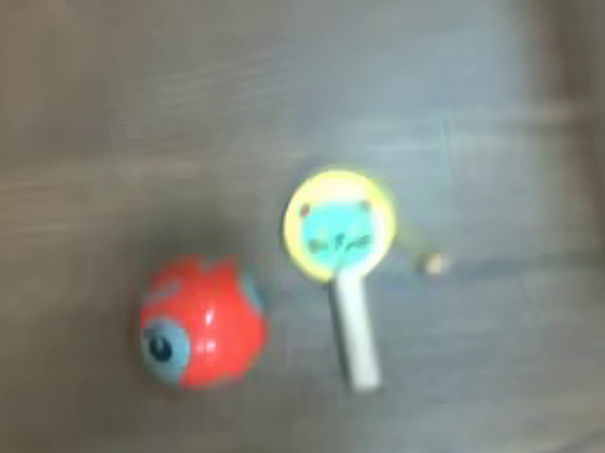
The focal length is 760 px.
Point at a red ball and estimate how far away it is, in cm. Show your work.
Location: (205, 327)
Opposite edges: (204, 259), (204, 386)
Apparent size = 386 - 259 = 127 px
Physical size: about 5.5 cm
Distance = focal length * physical size / apparent size = 760 * 5.5 / 127 = 32.9 cm
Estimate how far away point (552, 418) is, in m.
0.380
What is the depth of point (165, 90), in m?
0.366
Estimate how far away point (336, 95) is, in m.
0.368
